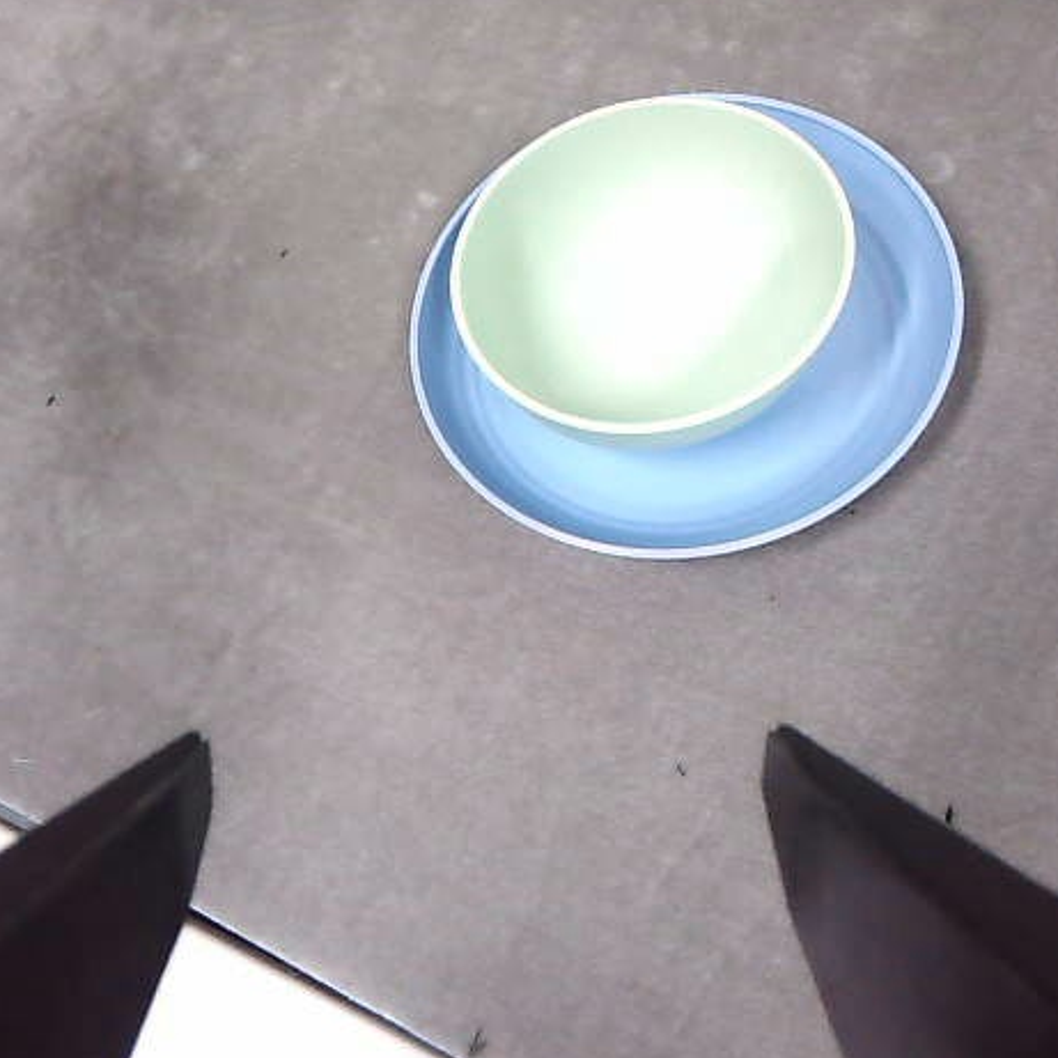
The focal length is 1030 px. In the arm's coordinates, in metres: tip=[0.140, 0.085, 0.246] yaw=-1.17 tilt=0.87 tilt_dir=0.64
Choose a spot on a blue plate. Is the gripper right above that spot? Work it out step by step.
Blue plate: pixel (751, 485)
Going straight down, the gripper lands at: (683, 937)
Error right in the image: about 0.037 m
Error up in the image: about 0.148 m
Image right, in the arm's axes = (cos(yaw), sin(yaw)) = (cos(-1.17), sin(-1.17)) = (0.390, -0.921)
Image up, in the arm's axes = (-sin(yaw), cos(yaw)) = (0.921, 0.390)
Move = error right * image right + error up * image up = 0.037 * (0.390, -0.921) + 0.148 * (0.921, 0.390) = (0.151, 0.024) m
Goal = tip + move = (0.140, 0.085) + (0.151, 0.024) = (0.291, 0.109) m
Length of the move = sqrt(0.151^2 + 0.024^2) = 0.153 m
Lined up (within 0.02 m)? 0.153 >= 0.02, so no
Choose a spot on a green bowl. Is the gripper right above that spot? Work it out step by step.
Green bowl: pixel (655, 260)
Going straight down, the gripper lands at: (683, 937)
Error right in the image: about 0.010 m (measured in the arm's xy plane; from this camera angle, the point appears left of the landing spot)
Error up in the image: about 0.254 m
Image right, in the arm's axes = (cos(yaw), sin(yaw)) = (cos(-1.17), sin(-1.17)) = (0.390, -0.921)
Image up, in the arm's axes = (-sin(yaw), cos(yaw)) = (0.921, 0.390)
Move = error right * image right + error up * image up = 0.010 * (0.390, -0.921) + 0.254 * (0.921, 0.390) = (0.238, 0.090) m
Goal = tip + move = (0.140, 0.085) + (0.238, 0.090) = (0.378, 0.175) m
Length of the move = sqrt(0.238^2 + 0.090^2) = 0.254 m
Lined up (within 0.02 m)? 0.254 >= 0.02, so no
